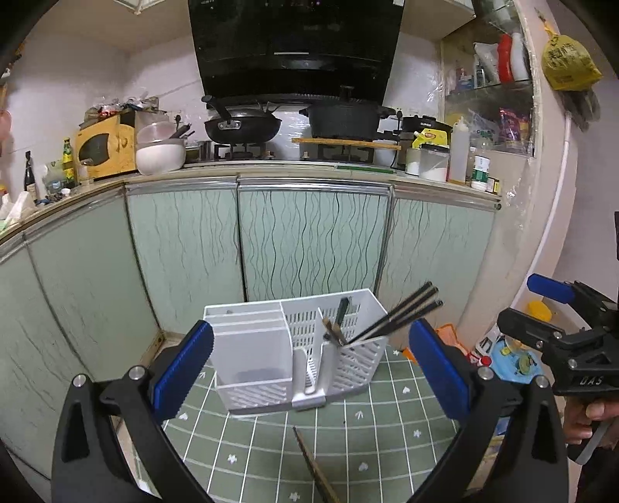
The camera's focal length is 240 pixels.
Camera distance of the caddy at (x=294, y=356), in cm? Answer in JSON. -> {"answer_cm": 30.5}
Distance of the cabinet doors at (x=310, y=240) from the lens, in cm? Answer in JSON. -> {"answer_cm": 80.9}
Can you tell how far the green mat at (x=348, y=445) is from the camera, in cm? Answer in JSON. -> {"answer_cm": 31.9}
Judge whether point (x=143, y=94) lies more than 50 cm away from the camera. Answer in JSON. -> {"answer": true}
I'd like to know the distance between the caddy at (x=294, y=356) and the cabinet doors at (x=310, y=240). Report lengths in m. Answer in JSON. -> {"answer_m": 0.540}
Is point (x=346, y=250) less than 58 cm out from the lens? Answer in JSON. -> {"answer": false}
